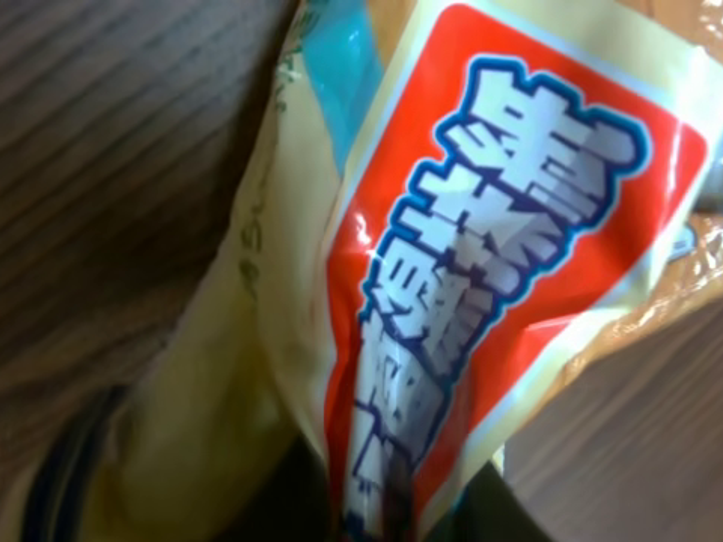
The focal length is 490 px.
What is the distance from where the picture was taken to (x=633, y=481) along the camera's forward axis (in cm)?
25.0

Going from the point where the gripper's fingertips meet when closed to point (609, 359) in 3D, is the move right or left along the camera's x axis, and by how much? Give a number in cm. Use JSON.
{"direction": "right", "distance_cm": 11.4}

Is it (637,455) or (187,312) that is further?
(637,455)

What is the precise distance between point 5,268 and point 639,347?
9.89 inches

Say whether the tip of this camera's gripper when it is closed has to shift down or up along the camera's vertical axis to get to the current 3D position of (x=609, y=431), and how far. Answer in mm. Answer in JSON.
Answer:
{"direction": "down", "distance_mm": 45}

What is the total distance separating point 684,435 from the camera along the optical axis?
25.4 cm

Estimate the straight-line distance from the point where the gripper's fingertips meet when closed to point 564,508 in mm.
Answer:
195

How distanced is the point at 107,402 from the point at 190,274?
0.05 meters

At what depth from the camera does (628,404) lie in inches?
9.23

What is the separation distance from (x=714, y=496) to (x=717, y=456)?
0.03 meters

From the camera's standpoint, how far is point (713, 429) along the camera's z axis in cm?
26.0

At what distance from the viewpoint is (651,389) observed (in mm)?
237

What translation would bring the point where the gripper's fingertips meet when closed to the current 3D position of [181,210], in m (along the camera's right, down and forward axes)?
(-0.057, -0.053, 0.057)

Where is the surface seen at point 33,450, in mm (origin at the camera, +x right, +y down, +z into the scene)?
(-104, 57, 157)

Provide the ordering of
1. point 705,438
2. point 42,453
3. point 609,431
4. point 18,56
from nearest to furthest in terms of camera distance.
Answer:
point 18,56 < point 42,453 < point 609,431 < point 705,438

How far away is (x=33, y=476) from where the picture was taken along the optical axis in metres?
0.15

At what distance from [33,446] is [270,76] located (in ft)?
0.45

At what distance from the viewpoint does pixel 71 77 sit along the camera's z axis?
0.444 feet

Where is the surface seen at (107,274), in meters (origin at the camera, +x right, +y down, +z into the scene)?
(-0.077, 0.001, 0.151)

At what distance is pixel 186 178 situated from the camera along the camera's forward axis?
15.0 cm

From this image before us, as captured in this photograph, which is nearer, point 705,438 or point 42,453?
point 42,453

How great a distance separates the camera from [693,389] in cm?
24.6

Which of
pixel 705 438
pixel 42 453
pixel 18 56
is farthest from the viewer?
pixel 705 438

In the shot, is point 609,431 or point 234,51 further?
point 609,431

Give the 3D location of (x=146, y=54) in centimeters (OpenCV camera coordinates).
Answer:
(-6.1, -6.1, 13.9)
